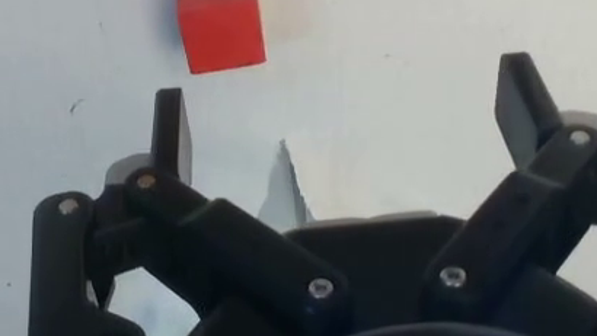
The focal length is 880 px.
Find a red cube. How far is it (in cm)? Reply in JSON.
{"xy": [219, 16], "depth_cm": 53.6}
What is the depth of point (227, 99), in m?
0.64
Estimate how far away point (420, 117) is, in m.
0.66
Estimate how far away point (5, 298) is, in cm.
79.6
